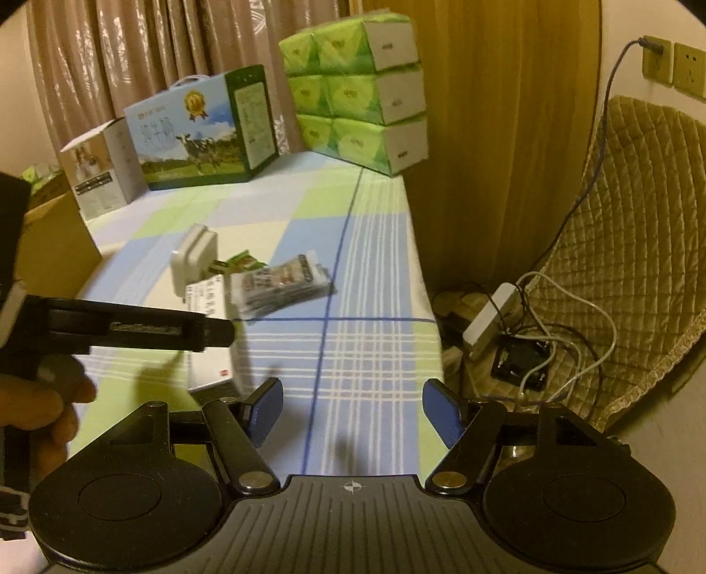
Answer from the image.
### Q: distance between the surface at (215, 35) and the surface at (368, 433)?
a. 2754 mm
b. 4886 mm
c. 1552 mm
c.

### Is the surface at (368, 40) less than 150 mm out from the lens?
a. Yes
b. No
b.

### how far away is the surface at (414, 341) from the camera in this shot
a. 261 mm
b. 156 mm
a.

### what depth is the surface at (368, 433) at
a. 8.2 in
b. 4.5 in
a.

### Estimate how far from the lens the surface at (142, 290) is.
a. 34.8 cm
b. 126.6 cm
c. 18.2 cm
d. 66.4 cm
a.

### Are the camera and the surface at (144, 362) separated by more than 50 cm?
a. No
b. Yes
a.

